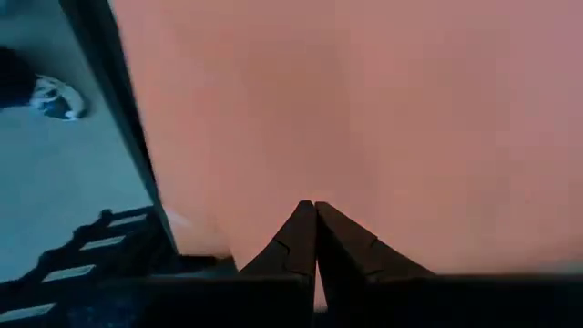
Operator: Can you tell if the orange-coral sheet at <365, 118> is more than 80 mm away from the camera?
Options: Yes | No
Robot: Yes
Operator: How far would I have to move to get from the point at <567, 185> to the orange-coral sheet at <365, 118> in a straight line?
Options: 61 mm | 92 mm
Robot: 92 mm
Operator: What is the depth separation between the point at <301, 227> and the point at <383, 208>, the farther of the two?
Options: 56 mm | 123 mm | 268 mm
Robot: 56 mm
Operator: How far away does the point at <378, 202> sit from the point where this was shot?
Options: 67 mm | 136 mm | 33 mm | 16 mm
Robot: 136 mm
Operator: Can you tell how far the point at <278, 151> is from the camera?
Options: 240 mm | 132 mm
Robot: 132 mm
